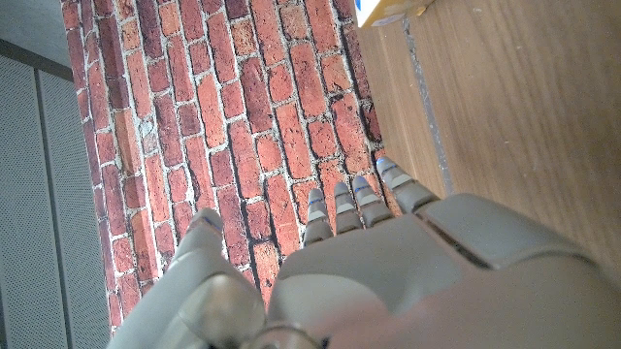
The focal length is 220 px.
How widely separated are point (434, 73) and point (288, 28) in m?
0.461

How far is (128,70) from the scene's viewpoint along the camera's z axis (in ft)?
2.106

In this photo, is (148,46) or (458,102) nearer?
(458,102)

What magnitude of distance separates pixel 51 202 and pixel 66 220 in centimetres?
10.1

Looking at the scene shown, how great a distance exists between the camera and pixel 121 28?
653mm

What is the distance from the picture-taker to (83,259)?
1.117 meters

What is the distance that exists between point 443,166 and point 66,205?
5.392 feet

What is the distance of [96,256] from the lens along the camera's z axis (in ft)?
3.839

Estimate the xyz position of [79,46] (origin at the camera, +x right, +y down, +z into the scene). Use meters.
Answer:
(-0.705, -0.384, 0.672)

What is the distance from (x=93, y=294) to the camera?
3.653 feet

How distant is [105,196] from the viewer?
2.024 ft

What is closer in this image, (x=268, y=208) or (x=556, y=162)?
(x=556, y=162)

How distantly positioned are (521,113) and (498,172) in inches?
1.75

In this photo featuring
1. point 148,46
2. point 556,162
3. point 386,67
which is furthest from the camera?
point 148,46

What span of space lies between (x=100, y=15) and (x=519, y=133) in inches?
40.73

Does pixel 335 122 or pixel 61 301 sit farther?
pixel 61 301

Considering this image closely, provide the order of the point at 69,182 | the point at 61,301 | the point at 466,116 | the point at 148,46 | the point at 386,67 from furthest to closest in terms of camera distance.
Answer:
the point at 69,182 → the point at 61,301 → the point at 148,46 → the point at 386,67 → the point at 466,116

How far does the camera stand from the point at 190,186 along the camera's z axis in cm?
58.1

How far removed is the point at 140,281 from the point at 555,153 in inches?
31.57

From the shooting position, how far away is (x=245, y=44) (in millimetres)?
573

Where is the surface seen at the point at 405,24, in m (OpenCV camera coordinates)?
(0.116, -0.168, 0.253)

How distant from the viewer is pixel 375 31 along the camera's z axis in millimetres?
373

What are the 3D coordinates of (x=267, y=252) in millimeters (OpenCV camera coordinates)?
(-94, 163, 529)
